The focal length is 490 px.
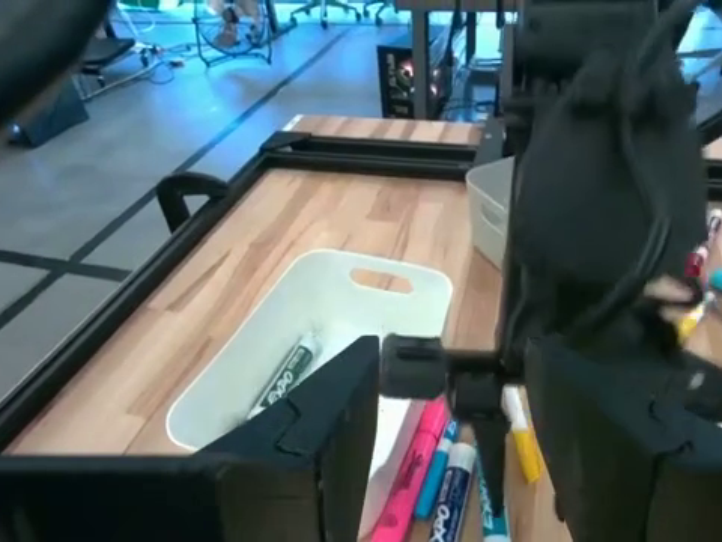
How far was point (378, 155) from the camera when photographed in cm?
71.1

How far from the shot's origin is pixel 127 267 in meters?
2.140

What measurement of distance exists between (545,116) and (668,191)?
0.050 meters

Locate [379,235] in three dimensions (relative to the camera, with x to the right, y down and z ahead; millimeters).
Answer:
(24, -42, 584)

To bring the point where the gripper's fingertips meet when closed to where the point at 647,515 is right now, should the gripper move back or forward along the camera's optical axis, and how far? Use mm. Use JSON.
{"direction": "back", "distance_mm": 50}

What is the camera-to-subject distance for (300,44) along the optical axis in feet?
14.920

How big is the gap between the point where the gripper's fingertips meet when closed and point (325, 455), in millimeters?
52

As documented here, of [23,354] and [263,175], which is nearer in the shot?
[263,175]

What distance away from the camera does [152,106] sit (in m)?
3.624

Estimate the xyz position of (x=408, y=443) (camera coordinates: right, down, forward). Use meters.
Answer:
(0.035, 0.127, 0.355)

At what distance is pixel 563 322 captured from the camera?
180 millimetres

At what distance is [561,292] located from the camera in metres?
0.174

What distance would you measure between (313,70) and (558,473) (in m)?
4.194

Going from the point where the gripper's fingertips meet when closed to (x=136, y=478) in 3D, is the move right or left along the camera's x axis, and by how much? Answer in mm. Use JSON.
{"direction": "left", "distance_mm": 38}

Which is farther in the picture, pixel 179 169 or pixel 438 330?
pixel 179 169

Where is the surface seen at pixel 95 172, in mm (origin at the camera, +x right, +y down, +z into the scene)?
(-1480, -553, 2890)

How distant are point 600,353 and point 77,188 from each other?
3078 millimetres

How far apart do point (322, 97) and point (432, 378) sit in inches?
135.38

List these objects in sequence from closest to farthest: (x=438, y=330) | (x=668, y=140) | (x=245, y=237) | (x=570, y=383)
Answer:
(x=570, y=383)
(x=668, y=140)
(x=438, y=330)
(x=245, y=237)

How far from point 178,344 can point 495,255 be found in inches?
12.76

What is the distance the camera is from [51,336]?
1856mm

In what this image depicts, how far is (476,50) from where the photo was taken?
2820 millimetres

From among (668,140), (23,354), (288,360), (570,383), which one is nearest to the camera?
(570,383)

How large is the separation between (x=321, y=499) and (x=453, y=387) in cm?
19.8

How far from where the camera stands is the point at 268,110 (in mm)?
3334

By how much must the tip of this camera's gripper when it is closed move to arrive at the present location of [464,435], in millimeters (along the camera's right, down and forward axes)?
(57, 105, 256)

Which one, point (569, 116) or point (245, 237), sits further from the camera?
point (245, 237)
